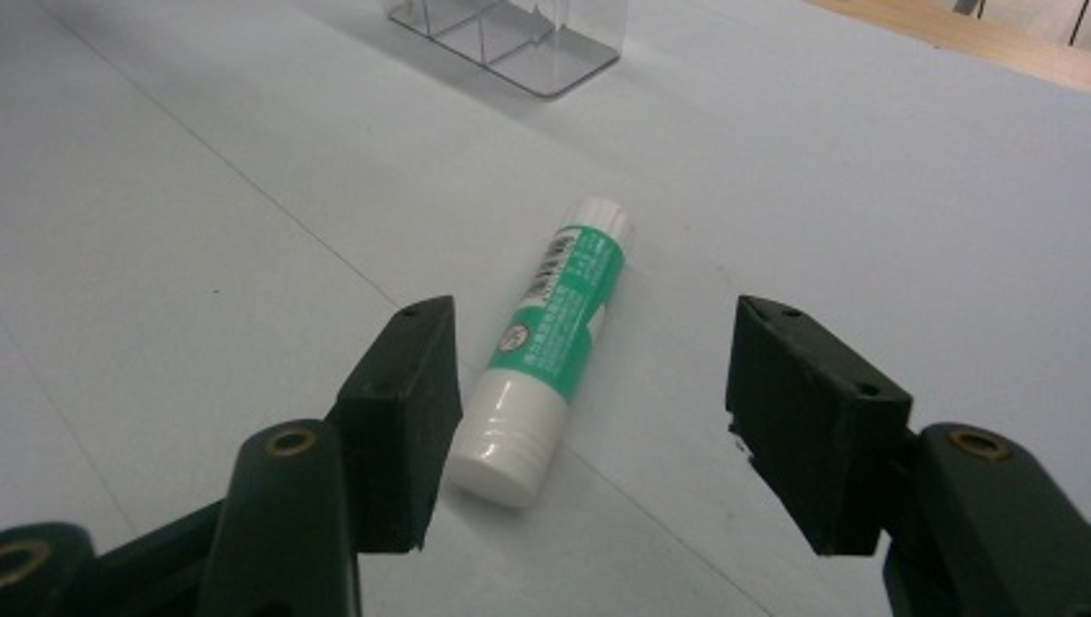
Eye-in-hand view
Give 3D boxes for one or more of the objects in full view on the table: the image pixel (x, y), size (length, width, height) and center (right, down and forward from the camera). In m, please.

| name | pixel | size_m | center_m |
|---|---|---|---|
| green white glue stick | [510, 428] | [0.095, 0.023, 0.026] | [0.002, 0.010, 0.163] |

